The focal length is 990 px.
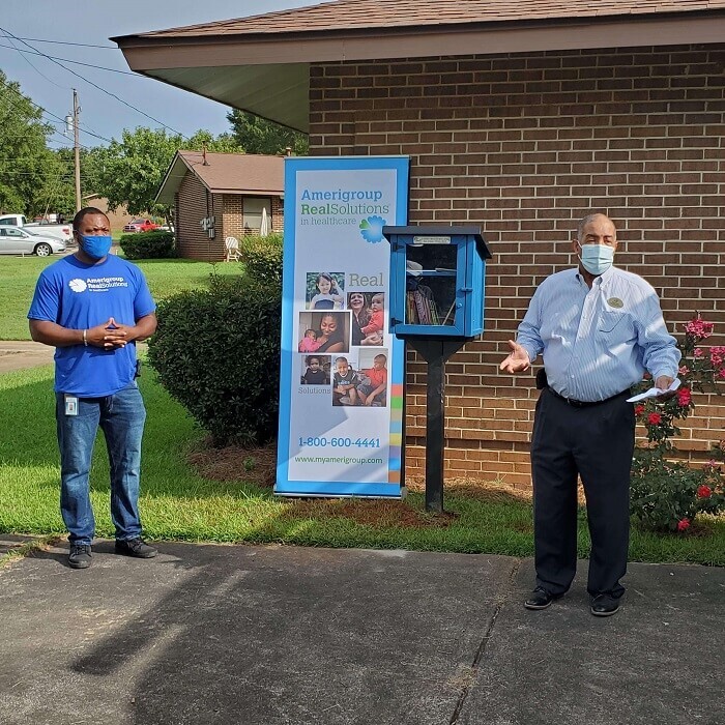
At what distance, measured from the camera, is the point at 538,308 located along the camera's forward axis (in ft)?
15.8

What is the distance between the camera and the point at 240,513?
21.1 ft

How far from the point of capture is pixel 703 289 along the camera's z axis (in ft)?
21.9

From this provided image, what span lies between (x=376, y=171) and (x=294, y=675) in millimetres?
3797

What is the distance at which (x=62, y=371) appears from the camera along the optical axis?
17.9ft

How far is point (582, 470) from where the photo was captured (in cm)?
465

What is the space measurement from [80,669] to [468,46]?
4242 mm

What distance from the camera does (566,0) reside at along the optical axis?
6.59m

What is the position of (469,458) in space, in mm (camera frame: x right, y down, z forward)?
(780, 697, 7230)

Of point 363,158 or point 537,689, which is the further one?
point 363,158

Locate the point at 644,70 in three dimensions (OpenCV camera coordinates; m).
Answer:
(1.87, -1.94, 6.60)

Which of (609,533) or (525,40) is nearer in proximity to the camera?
(609,533)

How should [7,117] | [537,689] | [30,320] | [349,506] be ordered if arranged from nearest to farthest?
1. [537,689]
2. [30,320]
3. [349,506]
4. [7,117]

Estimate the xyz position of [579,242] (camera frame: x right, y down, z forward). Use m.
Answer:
(1.01, -0.56, 4.65)

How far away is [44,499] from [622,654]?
4.24 meters

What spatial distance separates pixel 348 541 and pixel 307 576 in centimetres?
62

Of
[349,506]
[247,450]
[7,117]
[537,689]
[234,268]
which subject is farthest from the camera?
[7,117]

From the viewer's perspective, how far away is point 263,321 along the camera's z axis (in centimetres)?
766

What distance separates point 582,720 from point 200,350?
4784mm

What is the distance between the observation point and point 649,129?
663 cm

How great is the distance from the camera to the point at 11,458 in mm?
8320

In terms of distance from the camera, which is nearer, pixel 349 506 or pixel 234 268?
pixel 349 506

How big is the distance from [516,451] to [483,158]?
82.0 inches
